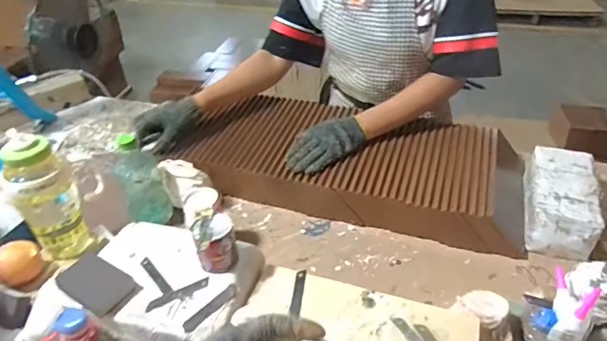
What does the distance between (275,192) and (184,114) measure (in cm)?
26.7

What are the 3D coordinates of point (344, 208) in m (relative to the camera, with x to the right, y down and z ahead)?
(0.083, 0.076, 0.915)

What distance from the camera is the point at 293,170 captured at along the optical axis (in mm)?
931

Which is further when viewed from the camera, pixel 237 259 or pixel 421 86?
pixel 421 86

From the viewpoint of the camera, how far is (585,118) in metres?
2.259

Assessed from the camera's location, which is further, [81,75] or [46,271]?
[81,75]

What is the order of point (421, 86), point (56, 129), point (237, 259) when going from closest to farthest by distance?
1. point (237, 259)
2. point (421, 86)
3. point (56, 129)

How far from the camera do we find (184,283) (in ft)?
2.292

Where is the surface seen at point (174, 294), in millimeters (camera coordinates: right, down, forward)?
(-194, 186, 683)

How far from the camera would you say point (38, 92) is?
1264 millimetres

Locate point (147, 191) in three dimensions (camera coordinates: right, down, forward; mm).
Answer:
(-309, 42, 900)

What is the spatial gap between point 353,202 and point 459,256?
22.2 centimetres

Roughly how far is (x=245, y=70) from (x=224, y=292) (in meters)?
0.572

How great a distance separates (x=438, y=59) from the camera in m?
0.996

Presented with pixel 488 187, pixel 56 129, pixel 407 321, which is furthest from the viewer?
pixel 56 129

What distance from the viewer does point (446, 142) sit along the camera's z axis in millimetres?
990

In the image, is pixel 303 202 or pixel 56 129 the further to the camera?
pixel 56 129

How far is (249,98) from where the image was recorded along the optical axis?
1.111 meters

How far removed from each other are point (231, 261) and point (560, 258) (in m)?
0.590

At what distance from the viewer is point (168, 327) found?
644 mm

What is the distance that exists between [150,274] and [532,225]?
26.96 inches

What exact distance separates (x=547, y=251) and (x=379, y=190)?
0.324 m

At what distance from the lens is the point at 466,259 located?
84.4 centimetres
